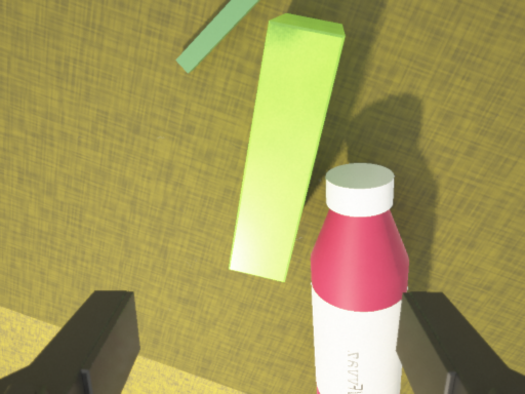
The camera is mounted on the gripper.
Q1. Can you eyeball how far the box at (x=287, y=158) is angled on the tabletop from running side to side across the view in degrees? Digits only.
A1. 80

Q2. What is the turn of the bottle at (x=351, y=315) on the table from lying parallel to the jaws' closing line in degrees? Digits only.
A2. 85

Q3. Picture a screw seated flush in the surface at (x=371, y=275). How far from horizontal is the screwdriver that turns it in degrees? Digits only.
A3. 66

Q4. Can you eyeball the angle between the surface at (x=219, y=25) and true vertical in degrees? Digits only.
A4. 90

